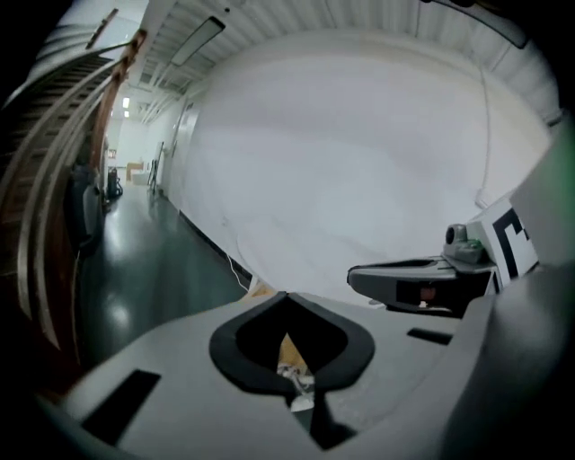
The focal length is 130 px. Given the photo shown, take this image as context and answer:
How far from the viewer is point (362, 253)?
729 millimetres

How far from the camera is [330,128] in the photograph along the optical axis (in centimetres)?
75.6

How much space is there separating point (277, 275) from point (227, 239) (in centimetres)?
66.7

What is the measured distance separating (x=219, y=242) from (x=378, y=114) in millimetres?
1795

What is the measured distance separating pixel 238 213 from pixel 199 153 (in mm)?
1200

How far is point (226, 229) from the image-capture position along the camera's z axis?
1342 mm

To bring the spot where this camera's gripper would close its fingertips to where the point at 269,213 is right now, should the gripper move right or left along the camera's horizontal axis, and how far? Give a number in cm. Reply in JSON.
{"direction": "left", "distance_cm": 14.5}

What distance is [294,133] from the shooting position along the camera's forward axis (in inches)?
34.78

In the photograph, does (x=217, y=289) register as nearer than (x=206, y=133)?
Yes

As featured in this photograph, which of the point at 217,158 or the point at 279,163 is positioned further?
the point at 217,158

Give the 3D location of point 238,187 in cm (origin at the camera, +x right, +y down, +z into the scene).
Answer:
(-45.9, -37.9, 120.4)

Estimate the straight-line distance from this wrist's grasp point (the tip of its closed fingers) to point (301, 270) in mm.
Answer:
879

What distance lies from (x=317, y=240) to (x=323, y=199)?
27.0 centimetres

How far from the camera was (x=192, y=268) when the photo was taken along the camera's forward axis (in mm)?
1190

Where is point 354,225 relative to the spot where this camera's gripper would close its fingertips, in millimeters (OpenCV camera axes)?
(386, -68, 638)

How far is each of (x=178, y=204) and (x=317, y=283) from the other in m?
2.55

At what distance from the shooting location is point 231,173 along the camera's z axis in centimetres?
124.0

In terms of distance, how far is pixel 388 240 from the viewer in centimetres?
65.4

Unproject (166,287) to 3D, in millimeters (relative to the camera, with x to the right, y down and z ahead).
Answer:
(-1060, 533, 895)

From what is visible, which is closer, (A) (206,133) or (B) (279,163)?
(B) (279,163)

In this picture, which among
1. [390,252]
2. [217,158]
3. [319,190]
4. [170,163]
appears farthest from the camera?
[170,163]

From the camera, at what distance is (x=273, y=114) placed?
0.94m

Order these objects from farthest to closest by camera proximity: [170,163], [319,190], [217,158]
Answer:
[170,163] → [217,158] → [319,190]

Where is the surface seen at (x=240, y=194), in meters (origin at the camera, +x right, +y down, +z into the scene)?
(-0.437, -0.308, 1.200)

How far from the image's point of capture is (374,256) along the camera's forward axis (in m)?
0.70

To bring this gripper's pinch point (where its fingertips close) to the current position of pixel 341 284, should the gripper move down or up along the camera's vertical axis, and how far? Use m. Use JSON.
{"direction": "down", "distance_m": 0.314}

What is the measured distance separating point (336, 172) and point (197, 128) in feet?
7.24
